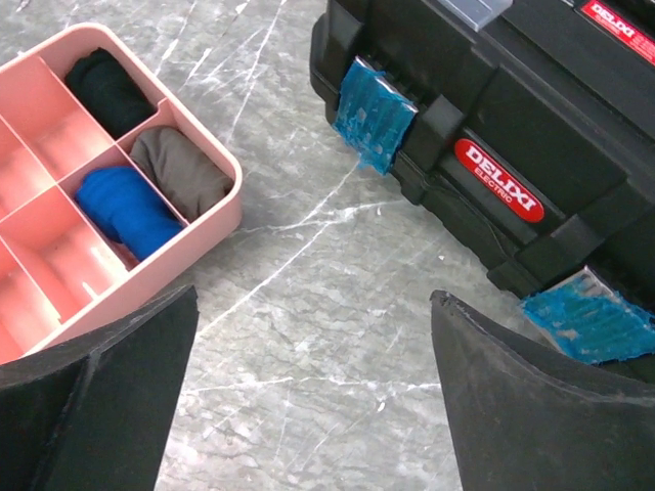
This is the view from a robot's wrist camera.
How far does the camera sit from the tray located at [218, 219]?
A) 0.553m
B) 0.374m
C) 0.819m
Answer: B
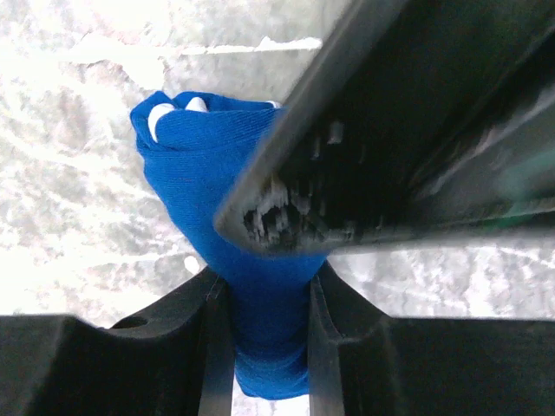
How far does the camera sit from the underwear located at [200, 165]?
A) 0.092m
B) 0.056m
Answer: A
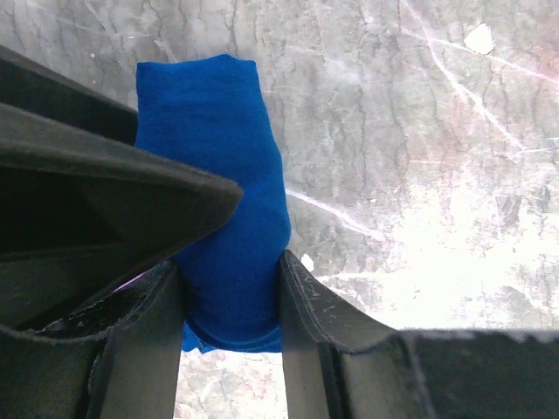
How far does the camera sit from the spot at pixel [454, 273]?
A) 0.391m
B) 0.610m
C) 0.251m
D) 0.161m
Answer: D
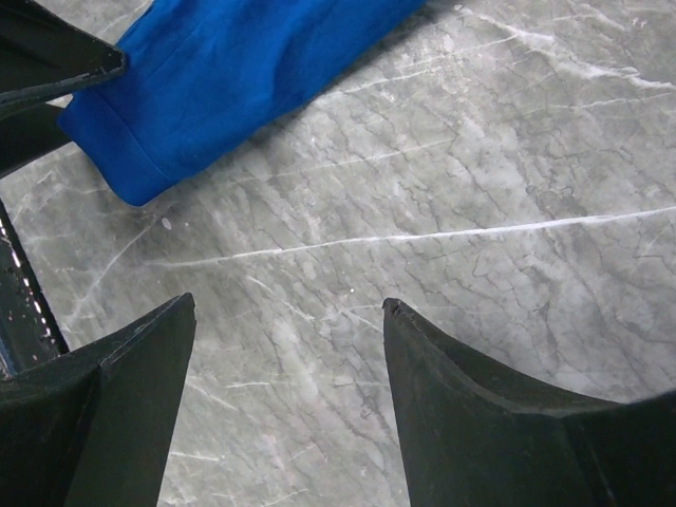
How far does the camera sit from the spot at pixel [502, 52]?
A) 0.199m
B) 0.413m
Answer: A
